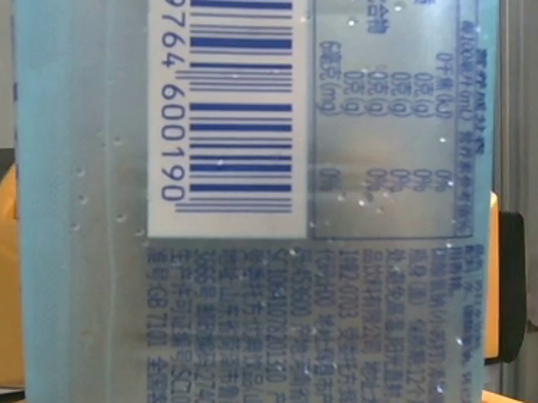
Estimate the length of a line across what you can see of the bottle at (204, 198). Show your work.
Real size ≈ 4.8 cm
Edges: (19, 198), (488, 198)
Apparent size = 488 − 19 = 469 px
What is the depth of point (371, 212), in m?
0.054
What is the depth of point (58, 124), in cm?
5.4
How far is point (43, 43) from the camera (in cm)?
5.4
